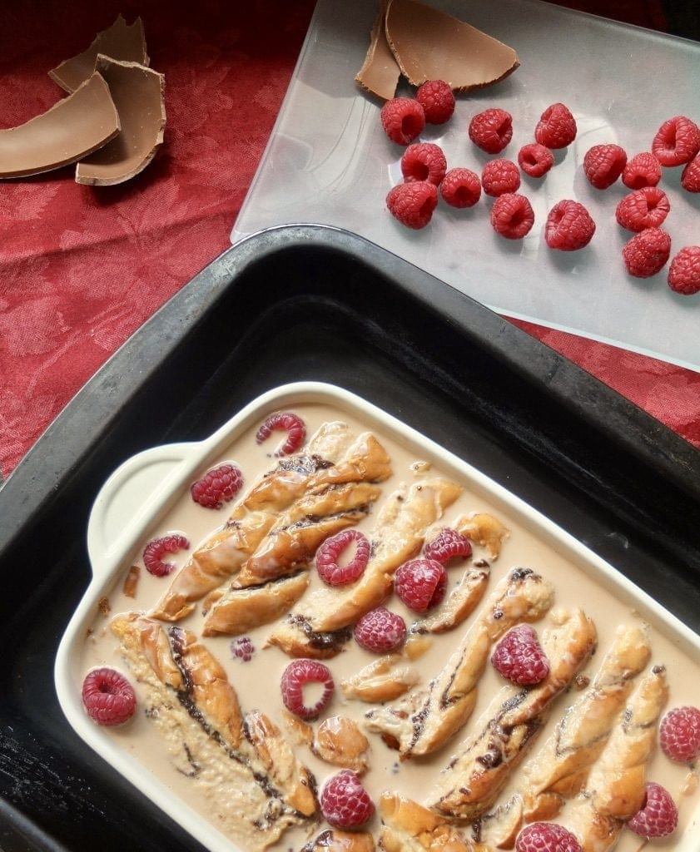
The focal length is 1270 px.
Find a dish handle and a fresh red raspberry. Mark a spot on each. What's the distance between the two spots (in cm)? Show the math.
Dish handle: pixel (131, 499), depth ≈ 48.8 cm
Fresh red raspberry: pixel (521, 657), depth ≈ 46.7 cm
Offset in the image plane ≈ 15.7 cm
Depth offset = 48.8 − 46.7 = 2.1 cm
Total distance = √(offset in the image plane² + depth offset²) = √(15.7² + 2.1²) = 15.8 cm
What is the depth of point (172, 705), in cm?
47.0
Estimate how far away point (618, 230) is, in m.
0.582
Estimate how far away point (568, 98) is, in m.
0.597
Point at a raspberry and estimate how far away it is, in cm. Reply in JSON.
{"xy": [108, 697], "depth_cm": 46.3}
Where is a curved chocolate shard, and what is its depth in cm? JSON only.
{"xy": [135, 123], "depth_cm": 57.3}
